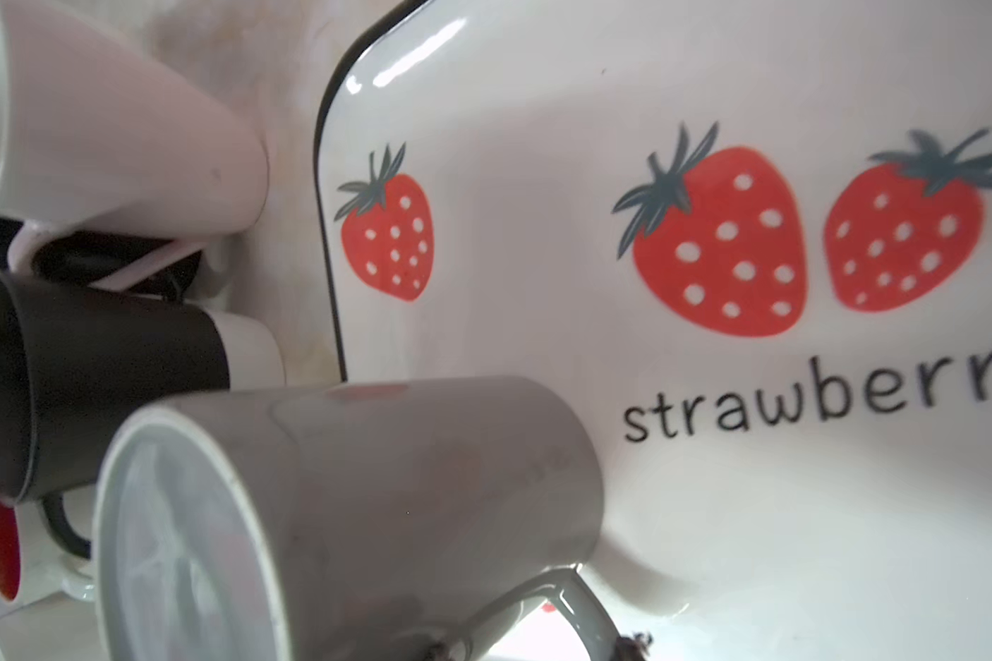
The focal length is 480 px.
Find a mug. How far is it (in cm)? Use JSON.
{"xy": [245, 603], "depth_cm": 7.7}
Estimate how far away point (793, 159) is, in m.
0.13
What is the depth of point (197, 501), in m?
0.08
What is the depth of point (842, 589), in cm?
13.1
